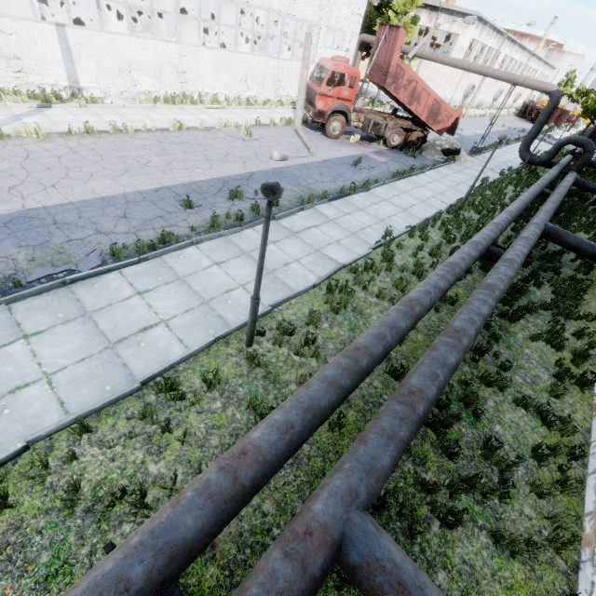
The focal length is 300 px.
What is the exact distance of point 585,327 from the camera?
27.7ft

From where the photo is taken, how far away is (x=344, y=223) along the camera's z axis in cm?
1088

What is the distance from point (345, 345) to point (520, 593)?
439cm

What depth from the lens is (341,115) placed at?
60.7 ft

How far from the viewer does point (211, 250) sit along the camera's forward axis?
8164mm

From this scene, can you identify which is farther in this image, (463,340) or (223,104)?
(223,104)

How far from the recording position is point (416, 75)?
17.3 m

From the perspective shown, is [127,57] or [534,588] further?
[127,57]

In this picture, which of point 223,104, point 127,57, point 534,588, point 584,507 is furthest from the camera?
point 223,104

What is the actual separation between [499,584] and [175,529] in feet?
14.6

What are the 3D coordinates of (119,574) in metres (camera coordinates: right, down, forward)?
(-1.51, 2.35, 2.53)

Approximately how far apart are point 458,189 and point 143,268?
16.8m

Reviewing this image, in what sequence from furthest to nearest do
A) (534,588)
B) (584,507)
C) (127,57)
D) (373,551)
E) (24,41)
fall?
(127,57) → (24,41) → (584,507) → (534,588) → (373,551)

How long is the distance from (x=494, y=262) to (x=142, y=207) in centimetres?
1184

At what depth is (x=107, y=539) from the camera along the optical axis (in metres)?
3.61

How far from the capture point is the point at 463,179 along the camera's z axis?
60.5ft

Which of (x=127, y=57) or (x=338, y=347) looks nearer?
(x=338, y=347)

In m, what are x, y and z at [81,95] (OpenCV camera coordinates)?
(-10.67, -9.98, 14.68)

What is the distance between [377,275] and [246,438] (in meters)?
6.48

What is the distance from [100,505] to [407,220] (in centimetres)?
1244

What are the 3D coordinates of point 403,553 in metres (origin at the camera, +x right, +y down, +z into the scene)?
(1.11, 2.68, 3.12)

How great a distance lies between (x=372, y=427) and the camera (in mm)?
4055

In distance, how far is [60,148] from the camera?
1070 centimetres
